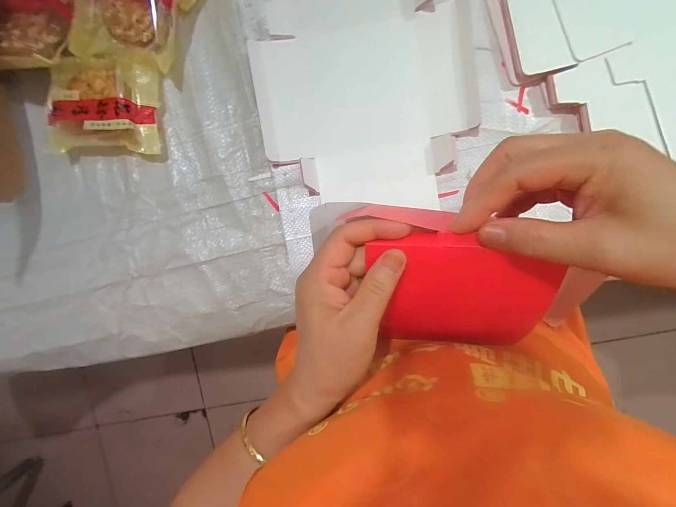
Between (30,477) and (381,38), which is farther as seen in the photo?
(30,477)

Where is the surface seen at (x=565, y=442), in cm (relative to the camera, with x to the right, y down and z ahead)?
(10.5, 8.7, 14.6)

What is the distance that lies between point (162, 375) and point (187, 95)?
126.8cm

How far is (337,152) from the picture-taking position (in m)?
0.36

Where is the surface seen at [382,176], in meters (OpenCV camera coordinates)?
(0.050, -0.086, 0.355)

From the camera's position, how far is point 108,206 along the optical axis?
37.3 centimetres

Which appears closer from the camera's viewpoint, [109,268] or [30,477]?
[109,268]

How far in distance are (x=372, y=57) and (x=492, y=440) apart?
360 mm

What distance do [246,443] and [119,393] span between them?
1306mm

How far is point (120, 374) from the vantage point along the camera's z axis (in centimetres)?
121.4

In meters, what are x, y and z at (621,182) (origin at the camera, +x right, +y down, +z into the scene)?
(0.135, -0.034, 0.150)

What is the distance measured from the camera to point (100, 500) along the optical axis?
1.30 m

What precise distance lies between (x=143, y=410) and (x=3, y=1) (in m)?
1.38

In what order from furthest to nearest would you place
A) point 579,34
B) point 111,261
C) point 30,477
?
point 30,477 → point 111,261 → point 579,34

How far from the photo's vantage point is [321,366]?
8.13 inches

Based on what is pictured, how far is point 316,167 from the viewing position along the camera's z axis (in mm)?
352

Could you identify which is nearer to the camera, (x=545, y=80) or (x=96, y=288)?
(x=545, y=80)

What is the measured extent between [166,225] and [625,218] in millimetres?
401

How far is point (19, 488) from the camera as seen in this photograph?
112.1 centimetres

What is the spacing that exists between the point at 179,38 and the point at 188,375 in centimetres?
134.7

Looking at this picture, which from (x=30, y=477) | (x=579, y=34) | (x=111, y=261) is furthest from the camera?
(x=30, y=477)

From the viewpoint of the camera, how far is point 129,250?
0.37 meters

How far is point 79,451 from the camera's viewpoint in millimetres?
1223
